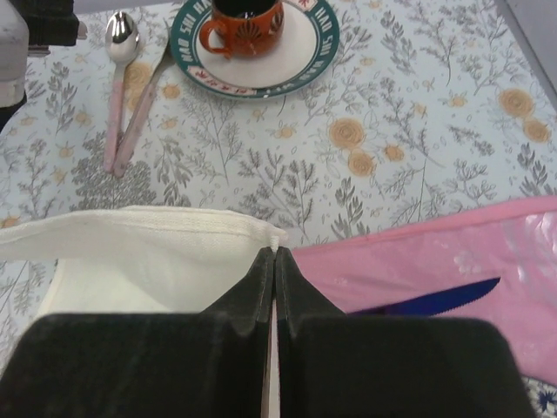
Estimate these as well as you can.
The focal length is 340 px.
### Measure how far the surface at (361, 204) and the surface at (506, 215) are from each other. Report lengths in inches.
around 5.5 inches

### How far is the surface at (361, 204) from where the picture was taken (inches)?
around 13.6 inches

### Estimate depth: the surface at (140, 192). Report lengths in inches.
around 14.0 inches

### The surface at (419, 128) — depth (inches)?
around 14.9 inches

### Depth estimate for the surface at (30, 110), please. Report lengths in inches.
around 15.6 inches

